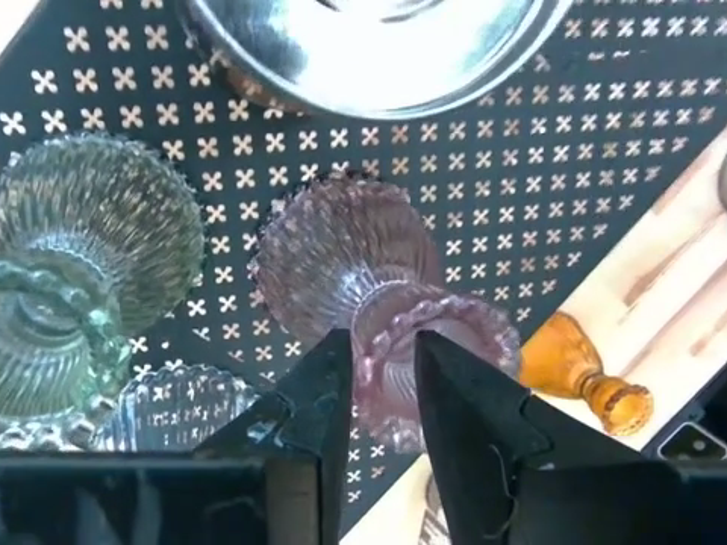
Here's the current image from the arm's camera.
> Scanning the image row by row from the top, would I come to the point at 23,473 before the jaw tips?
no
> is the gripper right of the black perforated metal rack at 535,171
no
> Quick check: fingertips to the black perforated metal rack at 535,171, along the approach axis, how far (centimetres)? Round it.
10
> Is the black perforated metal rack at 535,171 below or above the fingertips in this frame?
above
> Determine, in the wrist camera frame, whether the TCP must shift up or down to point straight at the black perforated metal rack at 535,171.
up
